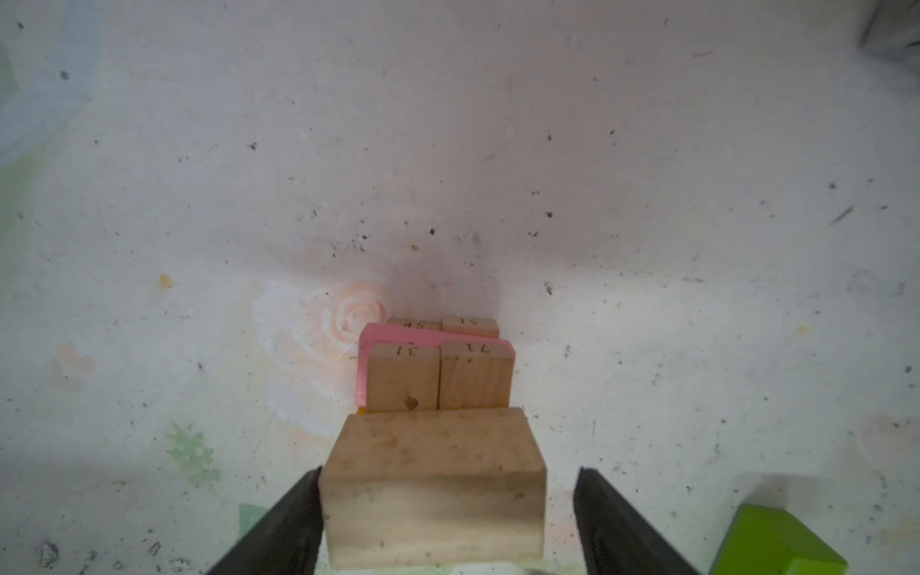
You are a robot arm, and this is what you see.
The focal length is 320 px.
Along the tool's pointing axis, how far past the tip is the lime-green block located at x=768, y=546? Answer: Approx. 3.1 cm.
I need the distance from the fingertips to the tan block located at x=432, y=482. Answer: The gap is 1.3 cm.
Is the gripper to the left of the lime-green block located at x=768, y=546 in the image? Answer: yep
